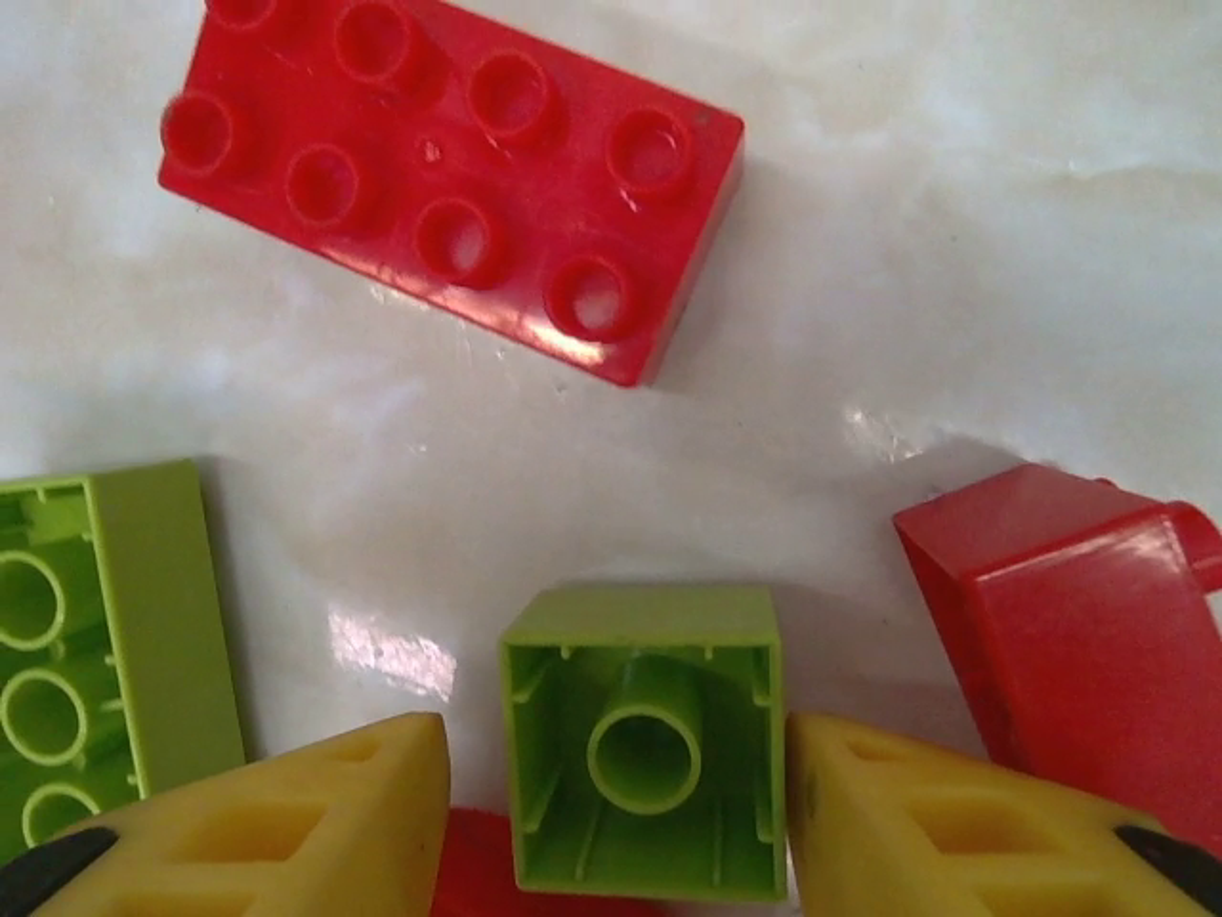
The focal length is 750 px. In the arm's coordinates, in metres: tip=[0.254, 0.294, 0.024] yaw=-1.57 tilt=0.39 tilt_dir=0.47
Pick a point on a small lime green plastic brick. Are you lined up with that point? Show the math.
Small lime green plastic brick: at (648, 736)
Spot straight below the gripper: (616, 750)
Gap right in the picture: about 0.003 m
Gap up in the picture: about 0.001 m
Picture right, in the arm's axes = (cos(yaw), sin(yaw)) = (cos(-1.57), sin(-1.57)) = (0.001, -1.000)
Picture up, in the arm's axes = (-sin(yaw), cos(yaw)) = (1.000, 0.001)
Move = gap right * picture right + gap up * picture up = 0.003 * (0.001, -1.000) + 0.001 * (1.000, 0.001) = (0.001, -0.003) m
Goal = tip + move = (0.254, 0.294) + (0.001, -0.003) = (0.255, 0.291) m
Length of the move = sqrt(0.001^2 + (-0.003)^2) = 0.003 m
Lined up (within 0.02 m)? 0.003 < 0.02, so yes
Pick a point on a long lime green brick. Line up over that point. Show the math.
Long lime green brick: at (94, 652)
Spot straight below the gripper: (616, 750)
Gap right in the picture: about -0.073 m
Gap up in the picture: about 0.009 m
Picture right, in the arm's axes = (cos(yaw), sin(yaw)) = (cos(-1.57), sin(-1.57)) = (0.001, -1.000)
Picture up, in the arm's axes = (-sin(yaw), cos(yaw)) = (1.000, 0.001)
Move = gap right * picture right + gap up * picture up = -0.073 * (0.001, -1.000) + 0.009 * (1.000, 0.001) = (0.009, 0.073) m
Goal = tip + move = (0.254, 0.294) + (0.009, 0.073) = (0.263, 0.367) m
Length of the move = sqrt(0.009^2 + 0.073^2) = 0.074 m
Lined up before moving (within 0.02 m)? 0.074 >= 0.02, so no
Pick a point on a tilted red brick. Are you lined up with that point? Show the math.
Tilted red brick: at (1070, 614)
Spot straight below the gripper: (616, 750)
Gap right in the picture: about 0.046 m
Gap up in the picture: about 0.023 m
Picture right, in the arm's axes = (cos(yaw), sin(yaw)) = (cos(-1.57), sin(-1.57)) = (0.001, -1.000)
Picture up, in the arm's axes = (-sin(yaw), cos(yaw)) = (1.000, 0.001)
Move = gap right * picture right + gap up * picture up = 0.046 * (0.001, -1.000) + 0.023 * (1.000, 0.001) = (0.023, -0.046) m
Goal = tip + move = (0.254, 0.294) + (0.023, -0.046) = (0.277, 0.248) m
Length of the move = sqrt(0.023^2 + (-0.046)^2) = 0.051 m
Lined up (within 0.02 m)? 0.051 >= 0.02, so no
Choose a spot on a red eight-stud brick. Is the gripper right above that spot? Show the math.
Red eight-stud brick: at (449, 184)
Spot straight below the gripper: (616, 750)
Gap right in the picture: about -0.019 m
Gap up in the picture: about 0.068 m
Picture right, in the arm's axes = (cos(yaw), sin(yaw)) = (cos(-1.57), sin(-1.57)) = (0.001, -1.000)
Picture up, in the arm's axes = (-sin(yaw), cos(yaw)) = (1.000, 0.001)
Move = gap right * picture right + gap up * picture up = -0.019 * (0.001, -1.000) + 0.068 * (1.000, 0.001) = (0.068, 0.019) m
Goal = tip + move = (0.254, 0.294) + (0.068, 0.019) = (0.322, 0.313) m
Length of the move = sqrt(0.068^2 + 0.019^2) = 0.071 m
Lined up (within 0.02 m)? 0.071 >= 0.02, so no
